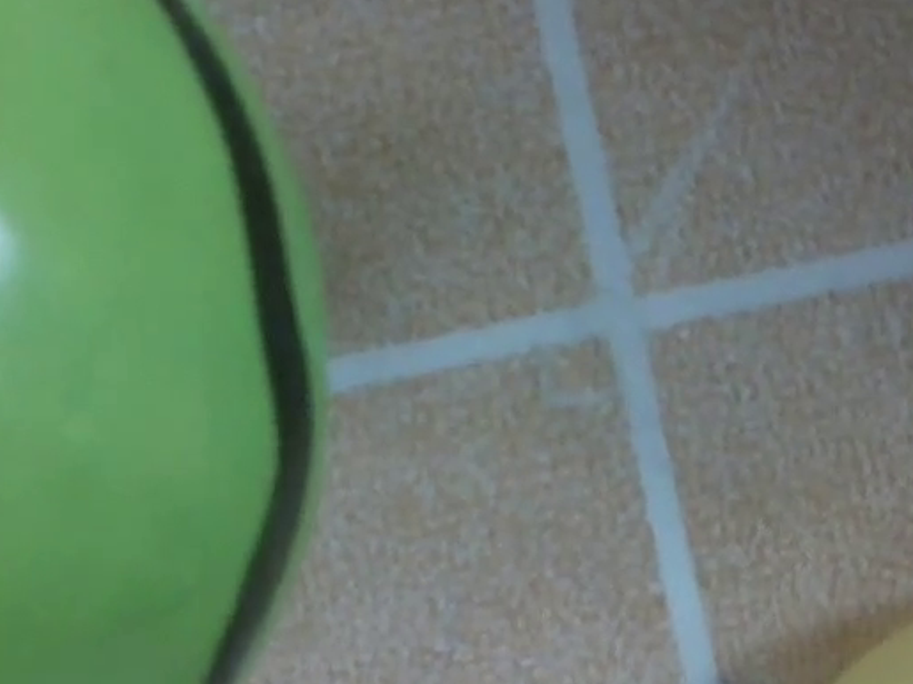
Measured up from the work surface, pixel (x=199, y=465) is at 0.051 m.
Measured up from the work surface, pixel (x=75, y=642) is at 0.055 m.
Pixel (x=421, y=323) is 0.000 m above the work surface.
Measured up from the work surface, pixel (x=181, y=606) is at 0.050 m.
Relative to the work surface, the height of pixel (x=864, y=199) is 0.000 m.
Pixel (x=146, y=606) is 0.052 m above the work surface.
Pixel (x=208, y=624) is 0.048 m above the work surface.
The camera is 0.133 m above the work surface.
